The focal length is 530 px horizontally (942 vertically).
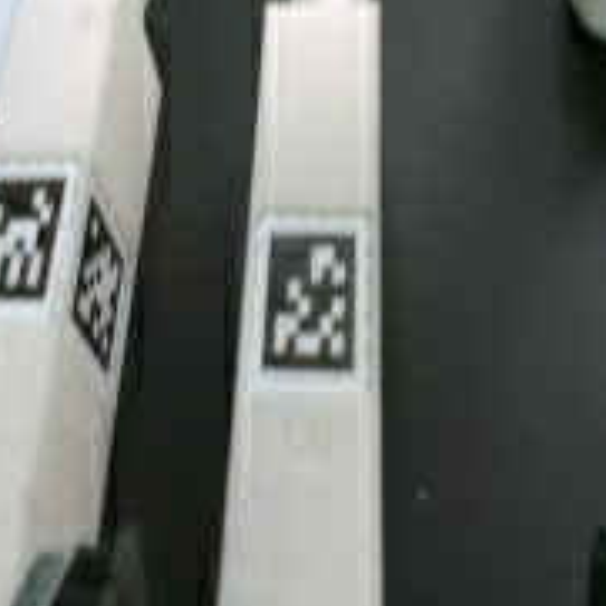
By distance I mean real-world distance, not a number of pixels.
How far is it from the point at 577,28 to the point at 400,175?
65mm

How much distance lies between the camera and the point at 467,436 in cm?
13.2

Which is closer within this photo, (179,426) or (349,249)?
(349,249)

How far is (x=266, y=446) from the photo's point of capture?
106 mm

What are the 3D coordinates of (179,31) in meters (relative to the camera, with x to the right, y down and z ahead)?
(-0.042, -0.051, 0.182)

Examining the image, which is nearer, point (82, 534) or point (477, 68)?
point (82, 534)

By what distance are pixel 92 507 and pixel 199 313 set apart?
0.039 m

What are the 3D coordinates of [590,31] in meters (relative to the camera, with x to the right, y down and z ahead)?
(0.091, -0.048, 0.162)

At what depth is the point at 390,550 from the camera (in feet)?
0.416

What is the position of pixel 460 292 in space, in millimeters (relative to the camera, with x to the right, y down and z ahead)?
(43, -2, 143)

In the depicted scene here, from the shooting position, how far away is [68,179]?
13.1 centimetres

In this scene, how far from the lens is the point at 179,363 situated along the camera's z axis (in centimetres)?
14.7

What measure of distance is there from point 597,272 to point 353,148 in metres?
0.072

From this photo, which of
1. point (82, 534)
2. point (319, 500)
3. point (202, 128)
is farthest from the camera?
point (202, 128)

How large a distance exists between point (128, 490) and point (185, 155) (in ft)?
0.198

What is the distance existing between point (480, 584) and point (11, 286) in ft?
0.373

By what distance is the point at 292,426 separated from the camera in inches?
4.17

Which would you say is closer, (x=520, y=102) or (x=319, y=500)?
(x=319, y=500)

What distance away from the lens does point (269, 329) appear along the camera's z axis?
113mm

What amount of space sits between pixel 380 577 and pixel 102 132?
3.67 inches

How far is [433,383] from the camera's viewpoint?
0.137 metres

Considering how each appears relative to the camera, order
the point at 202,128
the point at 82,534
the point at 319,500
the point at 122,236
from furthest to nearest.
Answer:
the point at 202,128, the point at 122,236, the point at 82,534, the point at 319,500

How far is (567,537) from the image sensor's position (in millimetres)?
122
